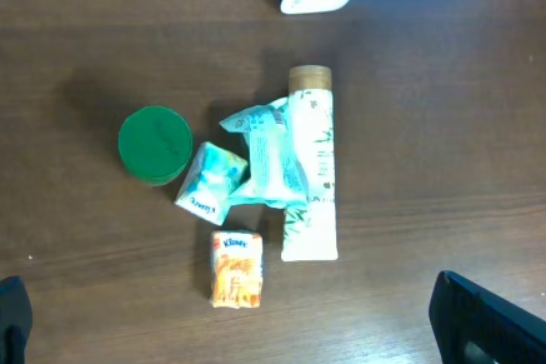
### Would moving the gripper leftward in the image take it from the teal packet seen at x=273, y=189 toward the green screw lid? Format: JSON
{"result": "yes"}

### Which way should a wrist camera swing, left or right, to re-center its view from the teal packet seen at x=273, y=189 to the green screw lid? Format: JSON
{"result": "left"}

